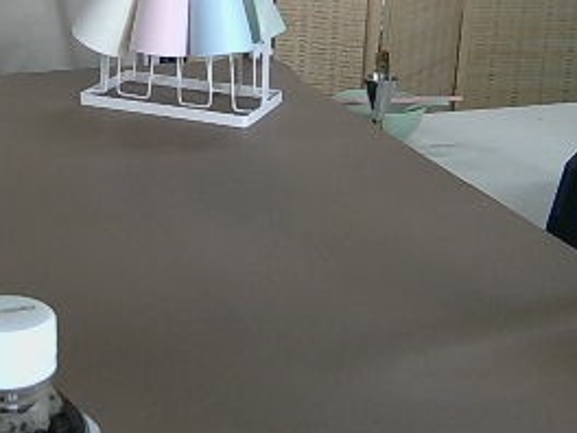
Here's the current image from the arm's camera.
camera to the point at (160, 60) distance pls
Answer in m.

1.427 meters

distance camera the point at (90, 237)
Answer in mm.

863 millimeters

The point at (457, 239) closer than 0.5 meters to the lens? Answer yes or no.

no

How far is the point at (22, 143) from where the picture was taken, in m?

1.090 meters

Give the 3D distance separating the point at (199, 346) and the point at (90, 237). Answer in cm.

20.3 centimeters

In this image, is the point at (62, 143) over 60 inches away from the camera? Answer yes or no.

no

